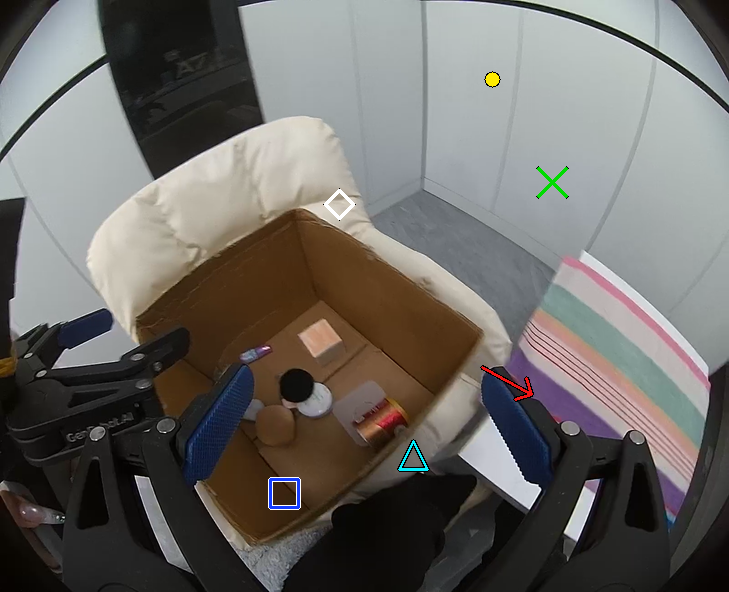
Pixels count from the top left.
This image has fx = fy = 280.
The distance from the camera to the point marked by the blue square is 29.4cm.
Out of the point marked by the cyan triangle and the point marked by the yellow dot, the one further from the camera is the point marked by the yellow dot.
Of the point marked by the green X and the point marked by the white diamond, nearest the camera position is the point marked by the white diamond.
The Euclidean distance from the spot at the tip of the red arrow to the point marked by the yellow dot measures 103.4cm.
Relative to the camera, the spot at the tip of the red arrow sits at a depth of 34.7cm.
